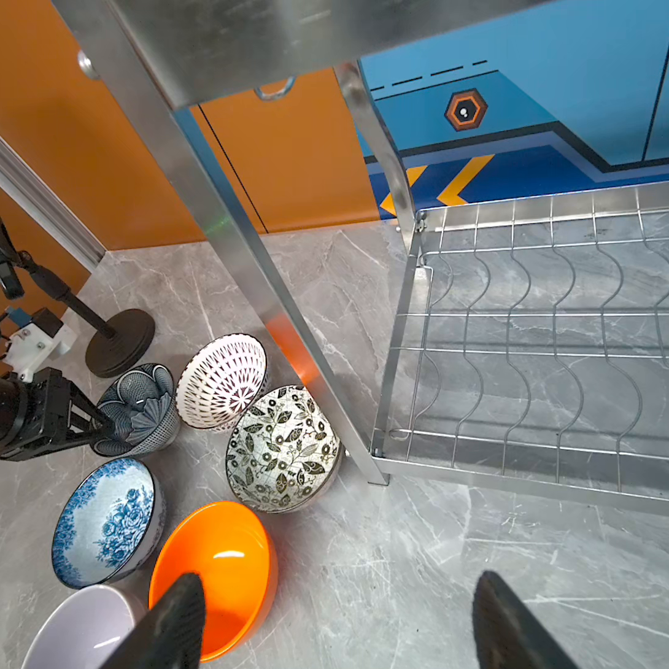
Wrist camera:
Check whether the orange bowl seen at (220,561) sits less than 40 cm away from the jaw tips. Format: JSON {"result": true}
